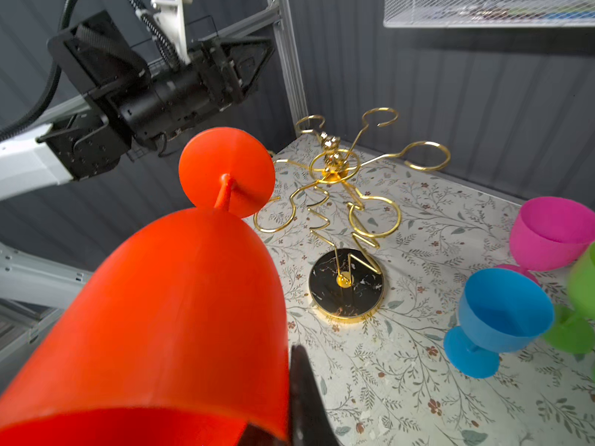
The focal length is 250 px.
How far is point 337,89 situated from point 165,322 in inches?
34.60

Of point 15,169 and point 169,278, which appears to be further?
point 15,169

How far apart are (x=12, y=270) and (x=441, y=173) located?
92.6cm

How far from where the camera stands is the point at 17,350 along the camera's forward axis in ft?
2.039

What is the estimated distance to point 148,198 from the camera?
2.421ft

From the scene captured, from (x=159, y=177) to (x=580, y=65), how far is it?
0.939 metres

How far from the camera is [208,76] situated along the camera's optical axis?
296 mm

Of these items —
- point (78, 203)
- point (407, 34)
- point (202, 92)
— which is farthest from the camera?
point (78, 203)

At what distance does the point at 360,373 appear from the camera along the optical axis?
0.434 metres

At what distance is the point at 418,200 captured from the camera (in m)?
0.645

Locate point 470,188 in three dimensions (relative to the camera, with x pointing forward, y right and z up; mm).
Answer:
(634, 428, 81)

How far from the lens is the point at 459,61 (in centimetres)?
53.1

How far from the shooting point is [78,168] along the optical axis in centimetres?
30.1

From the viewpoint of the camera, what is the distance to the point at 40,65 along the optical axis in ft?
1.578

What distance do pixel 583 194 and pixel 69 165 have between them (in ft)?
2.906

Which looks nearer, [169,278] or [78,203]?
[169,278]

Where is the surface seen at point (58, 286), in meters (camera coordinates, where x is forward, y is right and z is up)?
(0.397, -0.392, -0.098)
